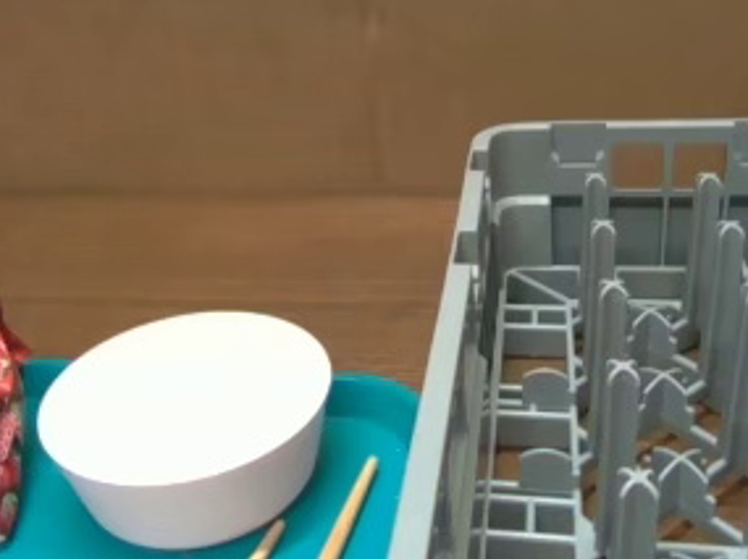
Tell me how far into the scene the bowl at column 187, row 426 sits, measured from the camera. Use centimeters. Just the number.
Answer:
37.2
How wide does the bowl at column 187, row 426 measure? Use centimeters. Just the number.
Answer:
11.0
